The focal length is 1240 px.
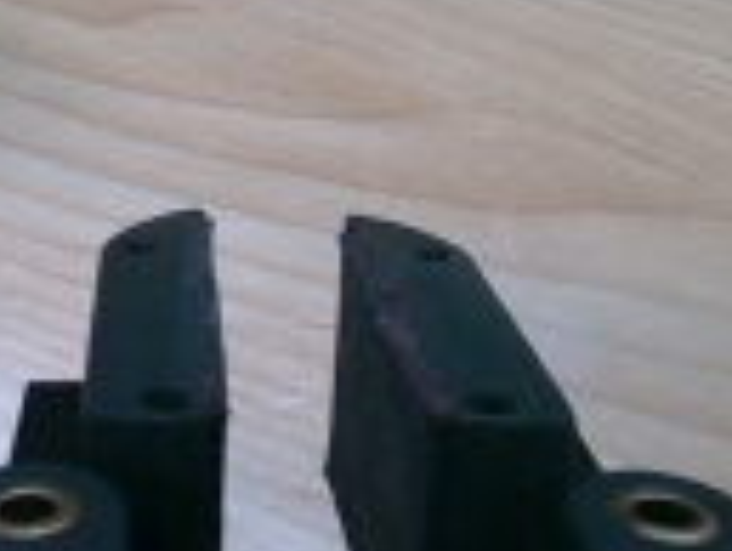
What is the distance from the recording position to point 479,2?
22.7 cm

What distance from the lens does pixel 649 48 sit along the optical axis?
0.223 meters

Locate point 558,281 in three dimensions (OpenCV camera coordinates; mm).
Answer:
(27, 1, 182)

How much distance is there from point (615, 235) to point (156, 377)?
0.121 m

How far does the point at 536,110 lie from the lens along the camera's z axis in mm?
207

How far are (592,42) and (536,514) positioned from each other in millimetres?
158

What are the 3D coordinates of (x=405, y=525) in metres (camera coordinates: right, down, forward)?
(0.002, 0.016, 0.081)

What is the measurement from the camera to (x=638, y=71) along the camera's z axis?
217mm

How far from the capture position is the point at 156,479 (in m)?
0.076

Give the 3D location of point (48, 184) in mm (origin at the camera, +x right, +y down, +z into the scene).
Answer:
(-48, -14, 183)

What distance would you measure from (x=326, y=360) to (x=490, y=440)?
91 millimetres

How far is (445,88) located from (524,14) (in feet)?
0.088

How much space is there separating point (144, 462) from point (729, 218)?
0.138 m

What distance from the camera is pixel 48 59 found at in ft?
0.669

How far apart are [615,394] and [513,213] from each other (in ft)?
0.114

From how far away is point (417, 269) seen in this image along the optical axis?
95 mm

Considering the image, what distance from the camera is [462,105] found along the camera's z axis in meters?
0.206

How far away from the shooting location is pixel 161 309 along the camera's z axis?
0.089 meters
